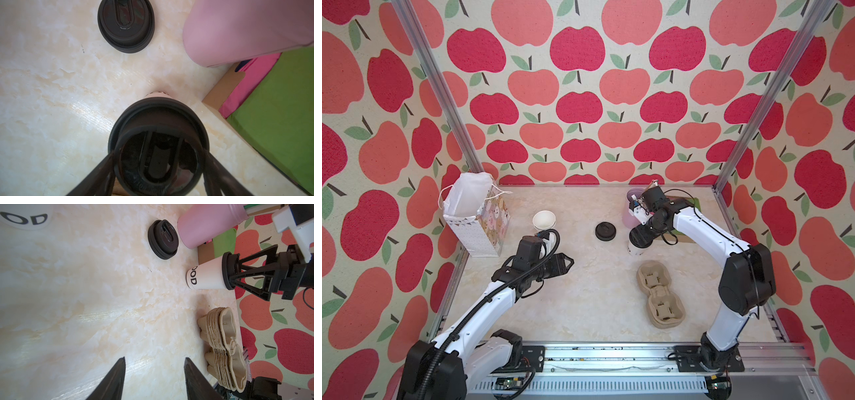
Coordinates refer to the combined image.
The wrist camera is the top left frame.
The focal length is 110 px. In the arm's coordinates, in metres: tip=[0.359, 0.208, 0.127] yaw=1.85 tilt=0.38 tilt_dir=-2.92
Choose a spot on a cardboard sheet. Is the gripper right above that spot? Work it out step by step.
Cardboard sheet: at (222, 88)
Going straight down, the gripper lands at: (158, 156)
Offset right in the image ≈ 0.105 m
Offset up in the image ≈ 0.053 m
Image right, in the arm's axes = (cos(yaw), sin(yaw)) = (cos(1.85), sin(1.85)) = (-0.276, 0.961)
Image up, in the arm's axes = (-sin(yaw), cos(yaw)) = (-0.961, -0.276)
Move = offset right × image right + offset up × image up = 0.105 × (-0.276, 0.961) + 0.053 × (-0.961, -0.276) = (-0.080, 0.086) m
New position = tip + move = (0.359, 0.208) + (-0.080, 0.086) = (0.279, 0.294) m
Distance to move = √((-0.080)² + 0.086²) = 0.117 m
Lined up (within 0.02 m)? 0.117 ≥ 0.02, so no
